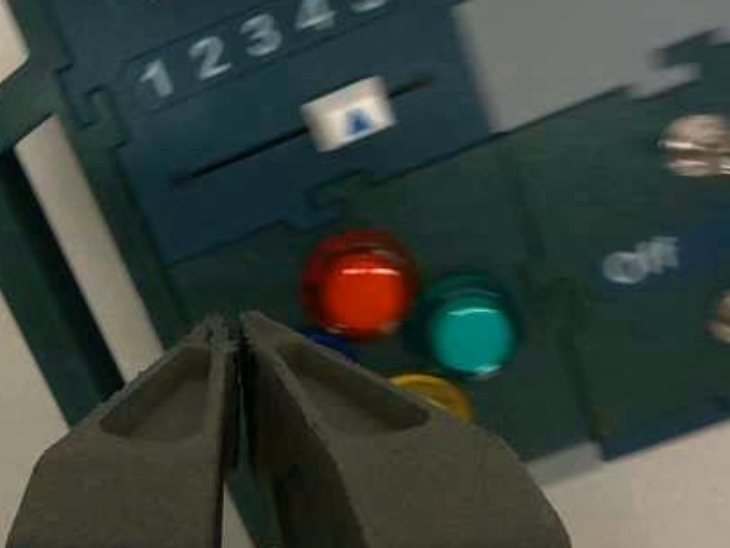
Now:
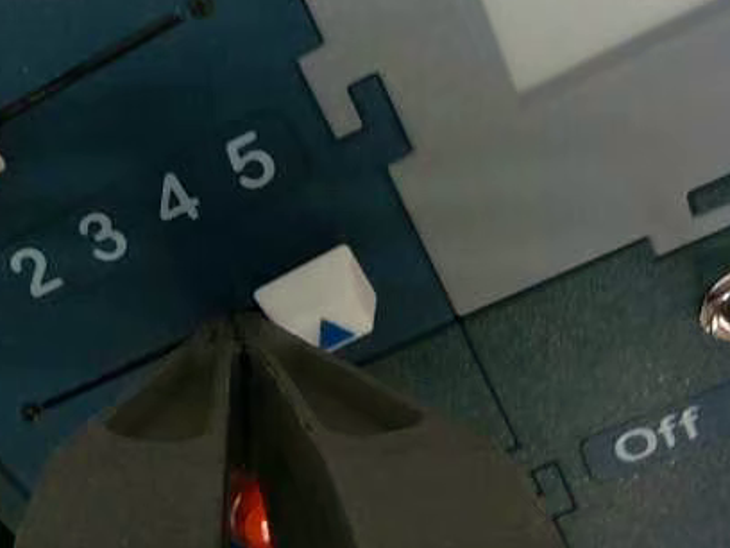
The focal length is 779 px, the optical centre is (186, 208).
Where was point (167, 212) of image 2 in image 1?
[302, 22]
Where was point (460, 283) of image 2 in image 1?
[502, 105]
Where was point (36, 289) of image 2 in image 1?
[206, 71]
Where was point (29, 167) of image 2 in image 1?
out of view
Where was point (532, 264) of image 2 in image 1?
[552, 96]
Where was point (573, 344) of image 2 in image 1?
[580, 168]
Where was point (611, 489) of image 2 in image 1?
[610, 310]
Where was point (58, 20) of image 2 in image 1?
out of view
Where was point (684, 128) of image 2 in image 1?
[655, 2]
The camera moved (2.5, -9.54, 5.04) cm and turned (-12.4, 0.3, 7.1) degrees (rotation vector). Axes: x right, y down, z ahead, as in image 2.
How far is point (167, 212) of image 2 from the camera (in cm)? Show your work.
Match in image 1: (302, 22)
Lens distortion: small
Corrected for the turn = (302, 22) rotated by (12.4, -0.3, -7.1) degrees = (270, -183)
Parallax in y = -183 - 212 = -395 px
Pixels from centre = -183 - 208 = -391 px
Depth = (focal length * move down - pixels from centre * move ahead) / parallax = (779 * (-9.54) - (-391) * 5.04) / (-395) = (-7431.66 - (-1970.64)) / (-395) = -5461.02 / (-395) = 13.8 cm
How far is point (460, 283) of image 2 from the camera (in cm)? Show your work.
Match in image 1: (502, 105)
Lens distortion: small
Corrected for the turn = (502, 105) rotated by (12.4, -0.3, -7.1) degrees = (489, -115)
Parallax in y = -115 - 283 = -398 px
Pixels from centre = -115 - 208 = -323 px
Depth = (focal length * move down - pixels from centre * move ahead) / parallax = (779 * (-9.54) - (-323) * 5.04) / (-398) = (-7431.66 - (-1627.92)) / (-398) = -5803.74 / (-398) = 14.6 cm
